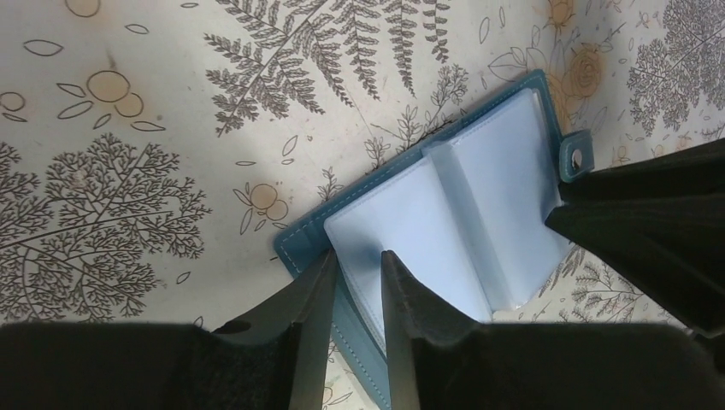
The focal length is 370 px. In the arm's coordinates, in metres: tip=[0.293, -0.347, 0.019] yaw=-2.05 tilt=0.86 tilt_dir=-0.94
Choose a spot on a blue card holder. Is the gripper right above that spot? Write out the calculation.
Blue card holder: at (300, 241)
Spot straight below the gripper: (355, 253)
Error right in the picture ~ -0.021 m
Error up in the picture ~ 0.006 m
Picture right, in the arm's axes = (cos(yaw), sin(yaw)) = (cos(-2.05), sin(-2.05)) = (-0.461, -0.887)
Picture up, in the arm's axes = (-sin(yaw), cos(yaw)) = (0.887, -0.461)
Move = error right * picture right + error up * picture up = -0.021 * (-0.461, -0.887) + 0.006 * (0.887, -0.461) = (0.015, 0.016) m
Goal = tip + move = (0.293, -0.347) + (0.015, 0.016) = (0.308, -0.331) m
Length of the move = sqrt(0.015**2 + 0.016**2) = 0.022 m
Lined up (within 0.02 m)? 0.022 >= 0.02, so no
